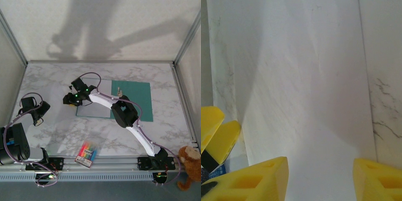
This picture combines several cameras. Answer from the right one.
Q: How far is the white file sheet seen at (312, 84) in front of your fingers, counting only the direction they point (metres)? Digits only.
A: 0.039
